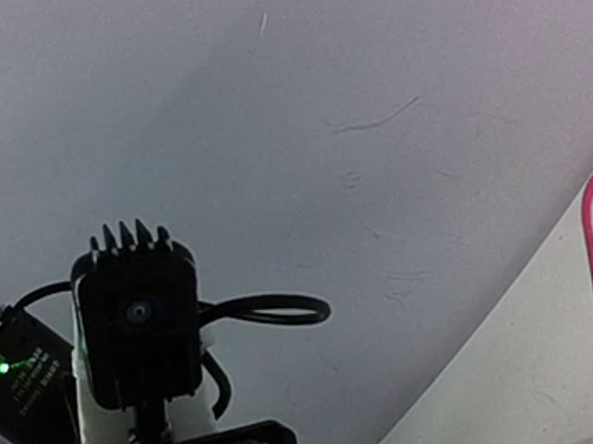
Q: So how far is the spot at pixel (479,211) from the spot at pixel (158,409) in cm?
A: 63 centimeters
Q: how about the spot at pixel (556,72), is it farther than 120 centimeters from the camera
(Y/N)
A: N
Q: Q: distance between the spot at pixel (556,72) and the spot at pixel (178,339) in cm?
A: 75 centimeters
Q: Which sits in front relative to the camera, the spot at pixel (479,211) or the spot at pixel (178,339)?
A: The spot at pixel (178,339)
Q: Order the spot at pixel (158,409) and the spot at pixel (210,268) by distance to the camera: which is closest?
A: The spot at pixel (158,409)
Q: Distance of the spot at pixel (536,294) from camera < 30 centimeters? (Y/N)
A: N
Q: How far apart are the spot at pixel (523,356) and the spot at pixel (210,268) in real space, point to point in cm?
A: 38 centimeters
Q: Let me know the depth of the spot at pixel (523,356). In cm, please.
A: 60 centimeters
